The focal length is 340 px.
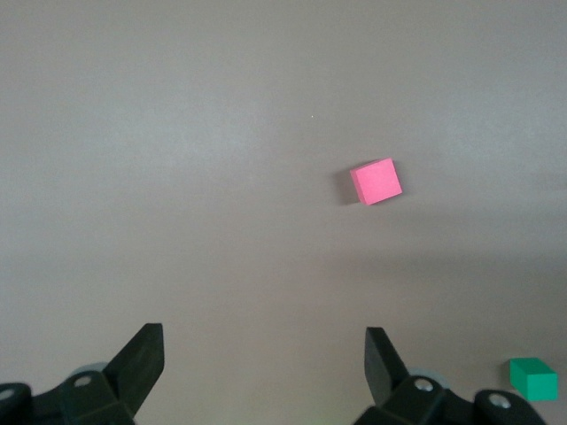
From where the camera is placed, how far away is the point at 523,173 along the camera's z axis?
0.59 meters

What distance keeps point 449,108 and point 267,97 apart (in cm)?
31.0

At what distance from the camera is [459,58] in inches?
22.28

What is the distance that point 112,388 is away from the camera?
0.11 m

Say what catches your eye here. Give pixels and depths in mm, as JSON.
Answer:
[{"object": "corner-placed green cube", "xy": [533, 378], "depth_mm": 585}]

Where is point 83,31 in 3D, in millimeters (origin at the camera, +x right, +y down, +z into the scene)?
(-349, -319, 587)

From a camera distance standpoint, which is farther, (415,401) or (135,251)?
(135,251)

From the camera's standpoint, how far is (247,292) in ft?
2.10

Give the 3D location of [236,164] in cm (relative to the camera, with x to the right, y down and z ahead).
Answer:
(-8.9, -9.2, 60.7)

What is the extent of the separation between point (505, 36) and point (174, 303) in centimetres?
73.7

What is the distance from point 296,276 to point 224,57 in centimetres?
40.5

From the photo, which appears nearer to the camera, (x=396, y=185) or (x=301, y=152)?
(x=396, y=185)

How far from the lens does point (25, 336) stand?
67.2cm

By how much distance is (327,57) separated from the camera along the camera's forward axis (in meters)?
0.57

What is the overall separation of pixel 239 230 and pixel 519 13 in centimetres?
58.6

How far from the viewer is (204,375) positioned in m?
0.67

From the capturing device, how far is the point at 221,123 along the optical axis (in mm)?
598
